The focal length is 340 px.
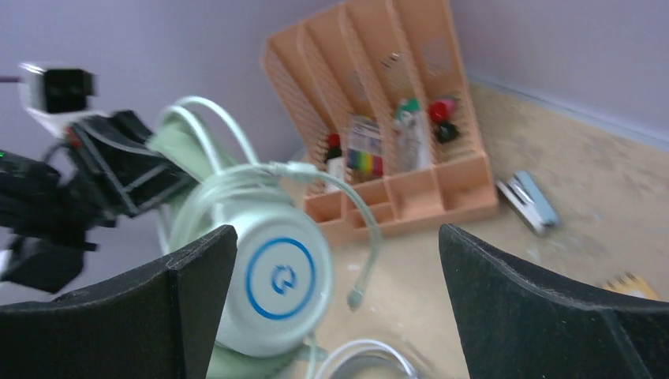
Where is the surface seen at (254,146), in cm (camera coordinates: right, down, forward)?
(-21.2, -11.9, 83.8)

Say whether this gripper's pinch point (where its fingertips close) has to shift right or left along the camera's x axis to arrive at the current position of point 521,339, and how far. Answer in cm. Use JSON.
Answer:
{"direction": "right", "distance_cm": 4.5}

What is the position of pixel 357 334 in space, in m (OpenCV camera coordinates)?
(0.028, 0.231, 0.567)

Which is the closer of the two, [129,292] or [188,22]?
[129,292]

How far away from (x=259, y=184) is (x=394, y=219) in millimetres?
423

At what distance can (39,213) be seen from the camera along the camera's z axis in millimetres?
348

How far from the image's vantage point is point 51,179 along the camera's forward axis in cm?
34.8

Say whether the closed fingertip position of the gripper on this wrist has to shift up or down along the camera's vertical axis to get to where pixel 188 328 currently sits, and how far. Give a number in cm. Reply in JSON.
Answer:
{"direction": "down", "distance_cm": 2.5}

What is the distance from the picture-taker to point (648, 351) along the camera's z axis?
2.06 inches

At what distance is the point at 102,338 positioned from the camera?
6.6 cm

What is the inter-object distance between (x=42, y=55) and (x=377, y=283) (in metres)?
0.662

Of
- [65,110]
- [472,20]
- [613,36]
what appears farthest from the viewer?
[472,20]

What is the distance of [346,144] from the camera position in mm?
676

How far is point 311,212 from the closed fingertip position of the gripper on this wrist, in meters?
0.504

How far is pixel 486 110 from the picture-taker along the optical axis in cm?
68.0

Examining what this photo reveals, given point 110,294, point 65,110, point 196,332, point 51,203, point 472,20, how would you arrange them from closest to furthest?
point 110,294 → point 196,332 → point 65,110 → point 51,203 → point 472,20

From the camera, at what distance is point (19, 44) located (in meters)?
0.521

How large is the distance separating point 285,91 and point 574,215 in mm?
541

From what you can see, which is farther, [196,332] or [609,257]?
[609,257]

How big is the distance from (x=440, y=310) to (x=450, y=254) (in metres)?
0.437

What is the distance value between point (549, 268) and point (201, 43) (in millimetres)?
717

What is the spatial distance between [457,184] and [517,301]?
0.536m

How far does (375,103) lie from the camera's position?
64.7cm

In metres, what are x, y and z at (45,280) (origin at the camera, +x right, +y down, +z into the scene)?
(-0.333, 0.096, 0.381)

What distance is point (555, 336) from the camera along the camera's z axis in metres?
0.069

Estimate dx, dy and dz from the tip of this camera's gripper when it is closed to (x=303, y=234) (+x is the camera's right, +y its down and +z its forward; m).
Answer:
(-0.023, 0.011, 0.078)

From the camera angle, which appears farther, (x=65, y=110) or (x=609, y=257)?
(x=609, y=257)
